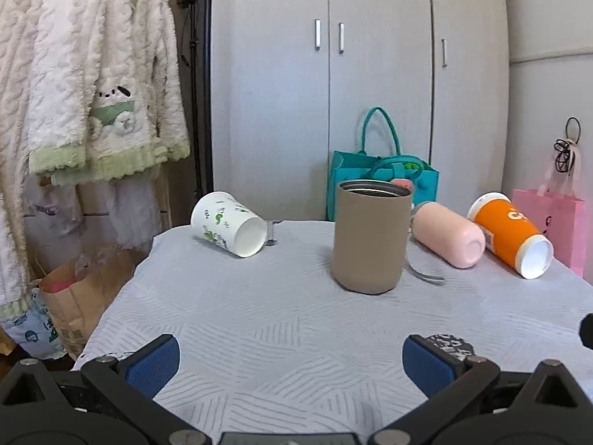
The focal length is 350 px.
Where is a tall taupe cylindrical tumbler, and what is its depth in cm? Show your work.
Pixel: (371, 237)
Edges: (334, 234), (407, 240)
Size in the image = √((407 − 334)² + (240 − 234)²) = 73 px
Physical size ≈ 7.3 cm
Depth = focal length × physical size / size in the image = 350 × 7.3 / 73 = 35.0 cm
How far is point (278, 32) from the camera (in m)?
0.86
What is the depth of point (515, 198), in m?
0.96
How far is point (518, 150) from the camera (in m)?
1.04
